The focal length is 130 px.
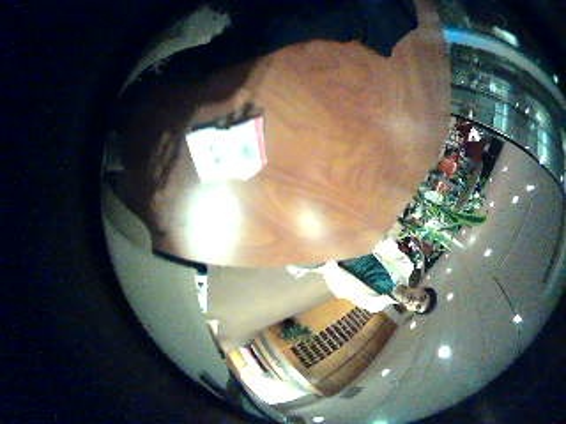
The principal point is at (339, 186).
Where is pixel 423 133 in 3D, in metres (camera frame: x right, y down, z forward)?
(0.190, -0.120, 0.256)

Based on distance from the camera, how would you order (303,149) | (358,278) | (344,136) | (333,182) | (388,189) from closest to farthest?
1. (303,149)
2. (344,136)
3. (333,182)
4. (388,189)
5. (358,278)

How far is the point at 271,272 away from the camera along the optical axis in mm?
1311

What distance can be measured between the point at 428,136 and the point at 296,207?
1.145 ft

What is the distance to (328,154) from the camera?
0.13 meters

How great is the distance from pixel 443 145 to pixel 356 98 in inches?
20.82

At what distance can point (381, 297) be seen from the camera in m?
0.64

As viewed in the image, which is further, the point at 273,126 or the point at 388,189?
the point at 388,189

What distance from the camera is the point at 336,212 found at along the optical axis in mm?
185

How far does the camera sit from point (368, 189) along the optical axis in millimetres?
210

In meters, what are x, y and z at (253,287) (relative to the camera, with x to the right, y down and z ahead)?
(-1.085, 1.273, 1.223)

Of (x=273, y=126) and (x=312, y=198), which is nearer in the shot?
(x=273, y=126)

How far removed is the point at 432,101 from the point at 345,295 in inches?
38.30

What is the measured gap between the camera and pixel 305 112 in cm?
9.3

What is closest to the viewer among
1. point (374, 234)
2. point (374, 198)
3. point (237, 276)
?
point (374, 198)

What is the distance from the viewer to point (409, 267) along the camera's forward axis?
0.75 m

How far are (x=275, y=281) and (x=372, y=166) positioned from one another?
2049 millimetres

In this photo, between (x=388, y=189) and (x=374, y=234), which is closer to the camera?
(x=388, y=189)

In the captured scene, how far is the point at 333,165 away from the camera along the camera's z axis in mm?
139

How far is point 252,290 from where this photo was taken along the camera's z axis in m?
1.23

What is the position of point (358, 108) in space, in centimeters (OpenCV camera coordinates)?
(1.9, -7.9, 12.1)

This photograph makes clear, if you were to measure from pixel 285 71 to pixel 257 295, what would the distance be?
2.38 meters

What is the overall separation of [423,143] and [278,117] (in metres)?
0.32
